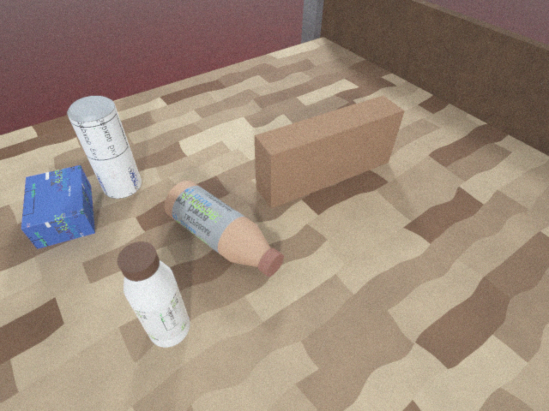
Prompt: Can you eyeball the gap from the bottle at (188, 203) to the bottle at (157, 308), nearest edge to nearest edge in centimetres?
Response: 7.0

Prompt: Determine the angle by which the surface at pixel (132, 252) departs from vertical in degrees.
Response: 90

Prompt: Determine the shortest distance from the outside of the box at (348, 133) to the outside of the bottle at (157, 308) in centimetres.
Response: 17.8

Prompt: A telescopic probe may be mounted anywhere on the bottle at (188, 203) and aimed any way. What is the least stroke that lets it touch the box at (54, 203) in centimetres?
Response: 9.3

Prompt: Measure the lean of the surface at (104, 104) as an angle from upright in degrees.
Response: 88

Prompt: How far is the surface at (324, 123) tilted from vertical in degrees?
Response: 90

